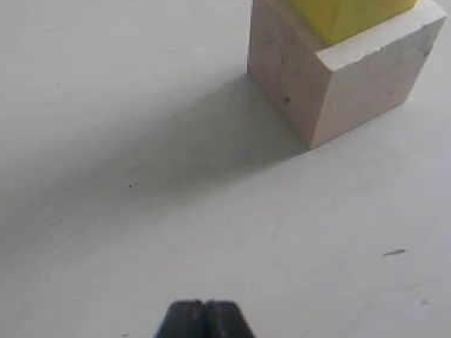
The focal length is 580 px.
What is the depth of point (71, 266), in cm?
34.4
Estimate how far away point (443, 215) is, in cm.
35.7
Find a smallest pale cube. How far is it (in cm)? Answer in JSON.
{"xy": [328, 90], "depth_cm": 32.7}
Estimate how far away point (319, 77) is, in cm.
32.7
